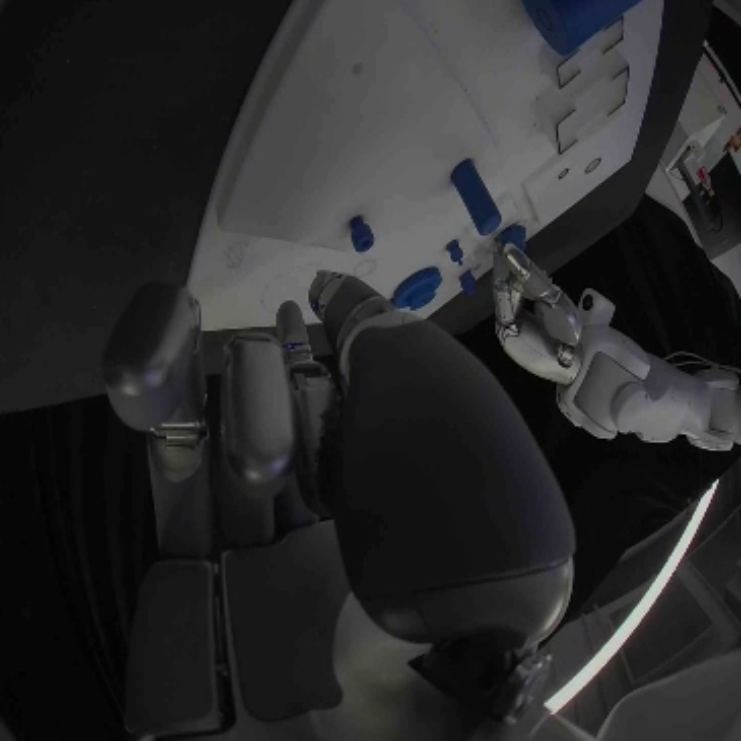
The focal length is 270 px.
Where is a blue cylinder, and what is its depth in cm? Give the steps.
Pixel: (478, 199)
Edge pixels: (459, 165), (493, 230)
Apparent size = sqrt((493 - 459)^2 + (230 - 165)^2) = 73 px
Actual size ≈ 4.0 cm
Depth = focal length * actual size / apparent size = 270 * 4.0 / 73 = 14.8 cm
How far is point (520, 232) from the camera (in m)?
0.28
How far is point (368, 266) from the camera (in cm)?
25.0
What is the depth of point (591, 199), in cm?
31.0
